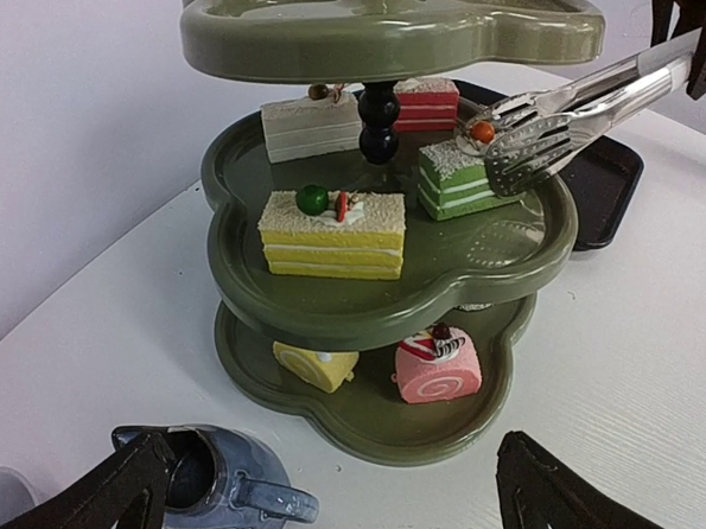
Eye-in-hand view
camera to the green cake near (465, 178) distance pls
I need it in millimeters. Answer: 204 mm
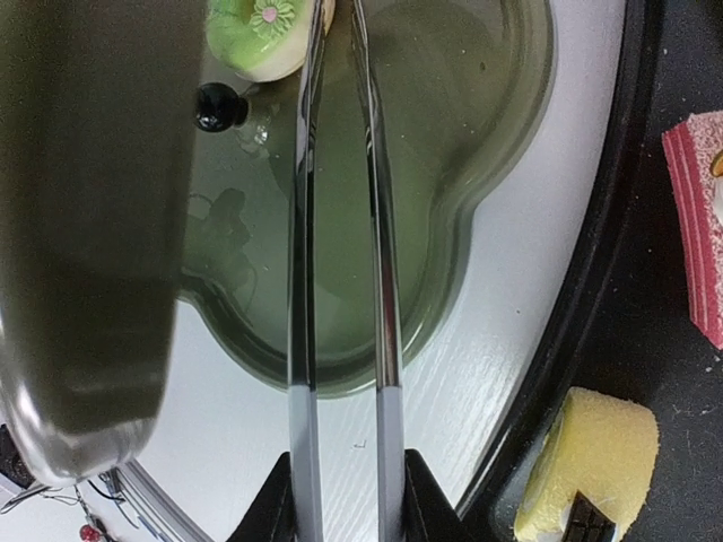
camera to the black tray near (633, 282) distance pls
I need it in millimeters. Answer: 113 mm
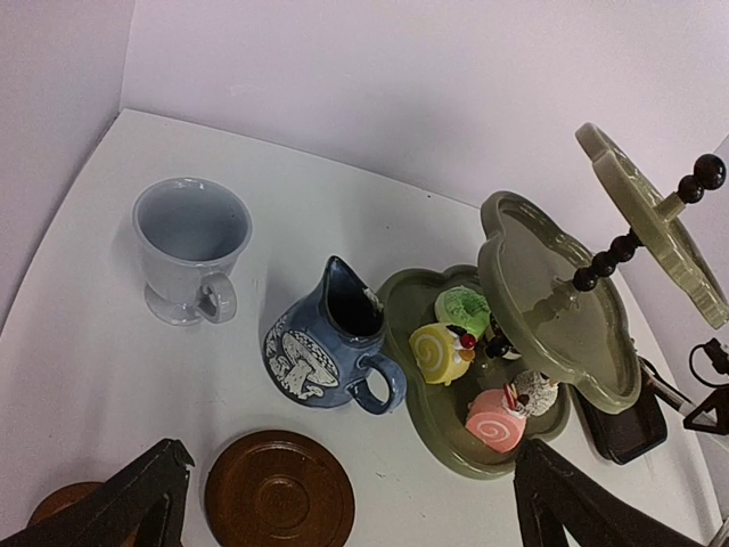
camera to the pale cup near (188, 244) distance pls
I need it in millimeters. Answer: 302 mm
